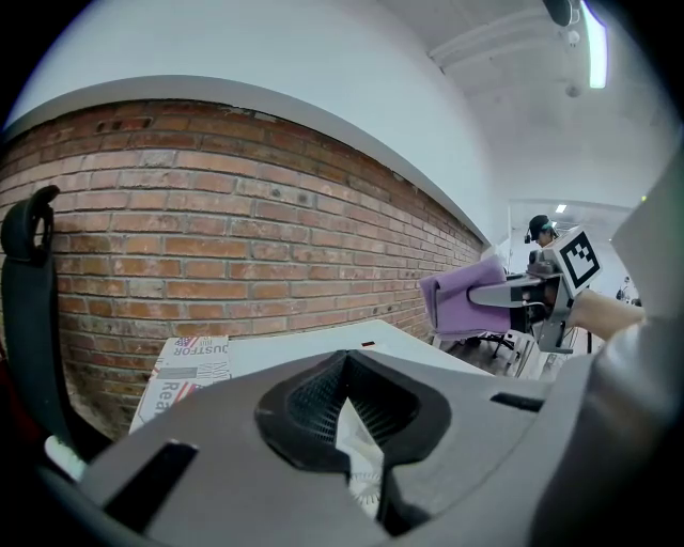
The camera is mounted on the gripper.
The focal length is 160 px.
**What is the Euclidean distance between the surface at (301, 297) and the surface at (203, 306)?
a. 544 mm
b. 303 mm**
b

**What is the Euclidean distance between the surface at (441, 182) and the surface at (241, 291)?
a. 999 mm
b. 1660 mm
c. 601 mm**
a

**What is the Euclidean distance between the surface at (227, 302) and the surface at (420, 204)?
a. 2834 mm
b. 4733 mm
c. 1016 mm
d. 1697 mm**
c

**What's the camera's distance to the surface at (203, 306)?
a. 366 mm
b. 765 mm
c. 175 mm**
a

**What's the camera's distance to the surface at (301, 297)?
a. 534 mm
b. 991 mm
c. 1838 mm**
a

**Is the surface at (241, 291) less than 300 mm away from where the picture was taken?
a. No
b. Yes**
a

